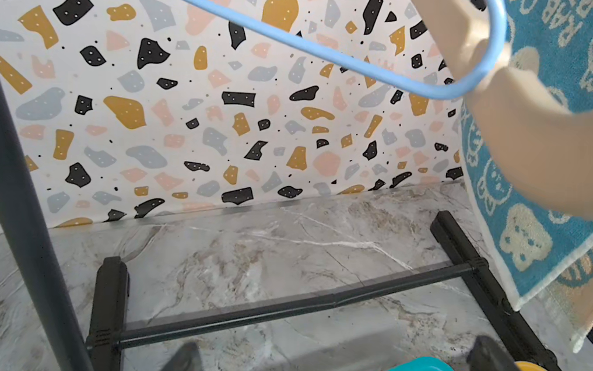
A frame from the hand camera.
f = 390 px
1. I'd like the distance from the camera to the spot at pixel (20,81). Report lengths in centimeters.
49.0
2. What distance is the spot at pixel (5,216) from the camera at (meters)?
0.253
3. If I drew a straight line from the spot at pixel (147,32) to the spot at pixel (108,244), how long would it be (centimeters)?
31.9
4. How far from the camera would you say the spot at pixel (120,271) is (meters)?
0.580
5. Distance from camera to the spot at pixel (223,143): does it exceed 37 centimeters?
Yep
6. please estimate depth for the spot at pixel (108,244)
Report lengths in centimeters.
65.1
